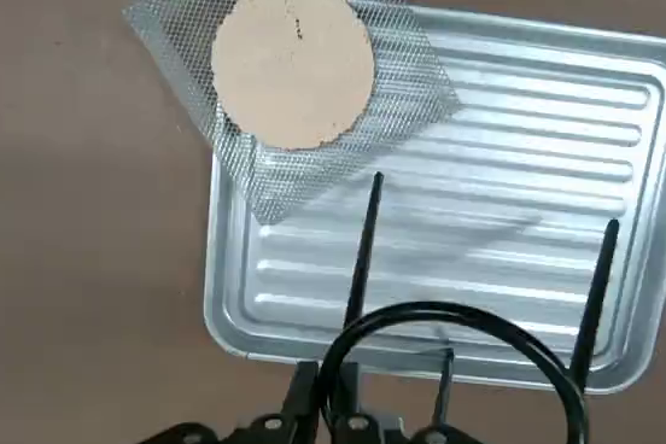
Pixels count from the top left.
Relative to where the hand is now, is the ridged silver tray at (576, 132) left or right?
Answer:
right
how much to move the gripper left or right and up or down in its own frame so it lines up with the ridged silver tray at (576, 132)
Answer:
right by 0.128 m / up by 0.094 m
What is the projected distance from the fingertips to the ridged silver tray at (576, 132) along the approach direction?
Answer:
0.115 m
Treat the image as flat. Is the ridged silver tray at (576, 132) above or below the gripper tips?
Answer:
above
